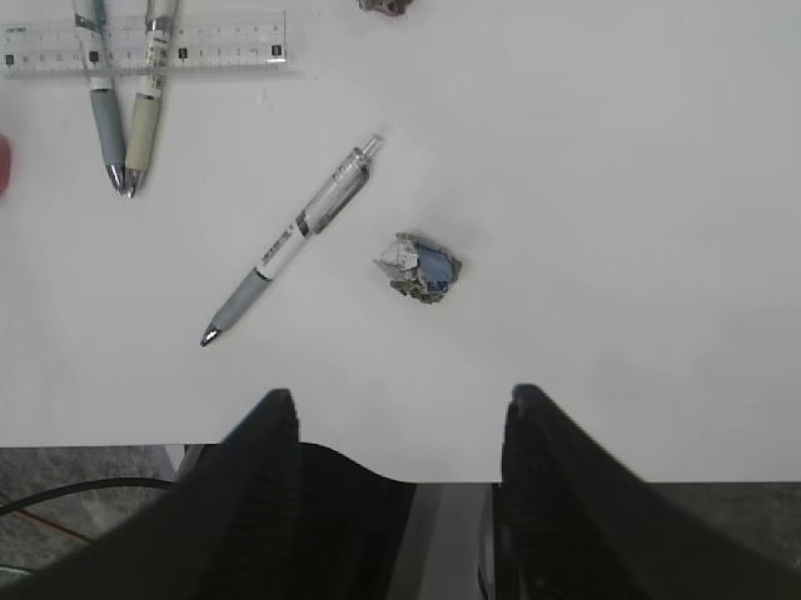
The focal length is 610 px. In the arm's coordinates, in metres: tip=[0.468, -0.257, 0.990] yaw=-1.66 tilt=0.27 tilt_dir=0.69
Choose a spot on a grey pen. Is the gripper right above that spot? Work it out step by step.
Grey pen: pixel (352, 175)
Spot straight below the gripper: (464, 235)
Offset right in the image: about -0.058 m
Offset up in the image: about 0.030 m
Image right, in the arm's axes = (cos(yaw), sin(yaw)) = (cos(-1.66), sin(-1.66)) = (-0.089, -0.996)
Image up, in the arm's axes = (-sin(yaw), cos(yaw)) = (0.996, -0.089)
Move = offset right * image right + offset up * image up = -0.058 * (-0.089, -0.996) + 0.030 * (0.996, -0.089) = (0.035, 0.055) m
Goal = tip + move = (0.468, -0.257) + (0.035, 0.055) = (0.503, -0.202) m
Distance to move = sqrt(0.035^2 + 0.055^2) = 0.065 m
Lined up (within 0.02 m)? 0.065 >= 0.02, so no
